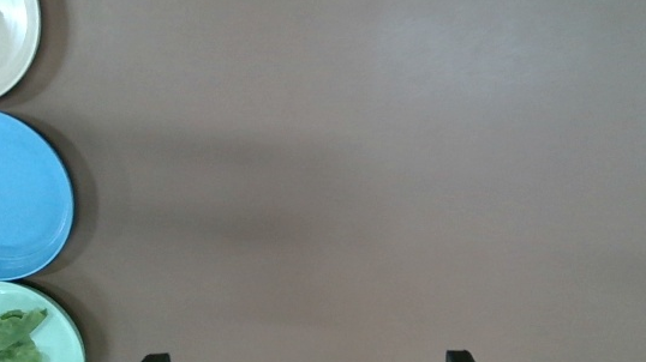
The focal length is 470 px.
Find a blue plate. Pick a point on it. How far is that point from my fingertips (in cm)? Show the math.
Where the fingertips would meet: pixel (310, 357), depth: about 16.4 cm
Blue plate: pixel (15, 201), depth: about 53.4 cm
Ahead = object depth - fingertip depth = 53.4 - 16.4 = 37.0 cm
Right of the fingertips: about -36.8 cm
Down from the fingertips: about -4.5 cm
Distance = sqrt(ahead^2 + right^2 + down^2) = sqrt(37.0^2 + (-36.8)^2 + (-4.5)^2) = 52.4 cm
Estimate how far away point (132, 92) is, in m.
0.514
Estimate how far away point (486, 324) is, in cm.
56.1
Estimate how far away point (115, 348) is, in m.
0.579
